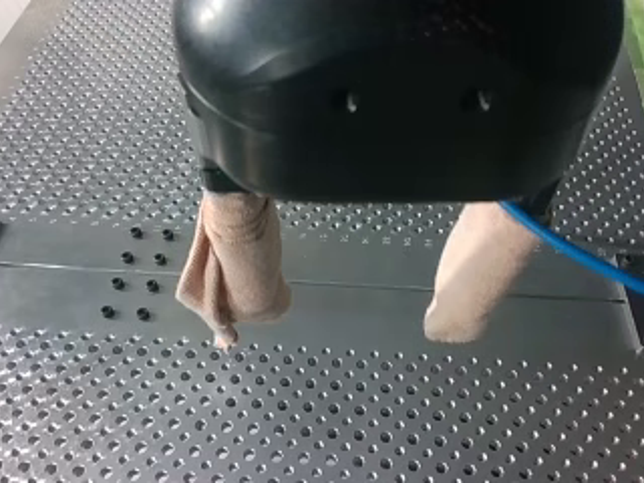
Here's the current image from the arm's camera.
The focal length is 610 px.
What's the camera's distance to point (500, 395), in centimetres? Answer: Around 47.4 cm.
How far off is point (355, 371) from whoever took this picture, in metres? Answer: Around 0.488 m.
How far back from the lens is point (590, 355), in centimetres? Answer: Around 49.7 cm.
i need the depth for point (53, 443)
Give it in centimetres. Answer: Around 44.9 cm.
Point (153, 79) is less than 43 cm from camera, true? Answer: No.
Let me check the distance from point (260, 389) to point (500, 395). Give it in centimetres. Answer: Around 18.7 cm.
